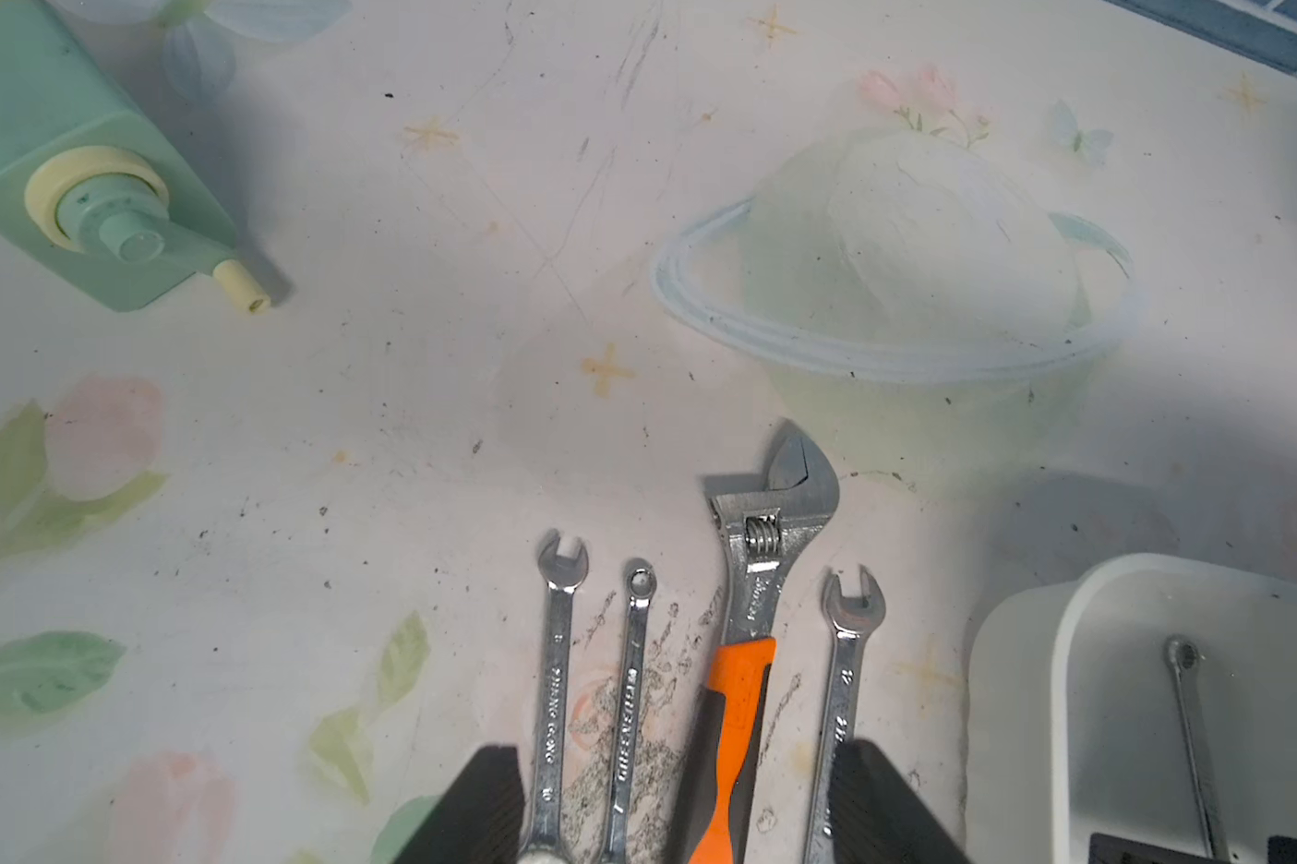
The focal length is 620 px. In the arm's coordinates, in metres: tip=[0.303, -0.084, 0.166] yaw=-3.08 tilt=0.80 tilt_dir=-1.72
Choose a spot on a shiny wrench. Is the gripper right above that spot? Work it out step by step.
Shiny wrench: pixel (642, 581)
Where the gripper would land: (588, 663)
Offset right in the image: about 0.021 m
Offset up in the image: about 0.029 m
Image right, in the arm's axes = (cos(yaw), sin(yaw)) = (cos(-3.08), sin(-3.08)) = (-0.998, -0.062)
Image up, in the arm's axes = (-sin(yaw), cos(yaw)) = (0.062, -0.998)
Move = offset right * image right + offset up * image up = 0.021 * (-0.998, -0.062) + 0.029 * (0.062, -0.998) = (-0.019, -0.030) m
Target = tip + move = (0.303, -0.084) + (-0.019, -0.030) = (0.284, -0.114) m
Distance to move = sqrt((-0.019)^2 + (-0.030)^2) = 0.036 m
Lined up (within 0.02 m)? 0.036 >= 0.02, so no
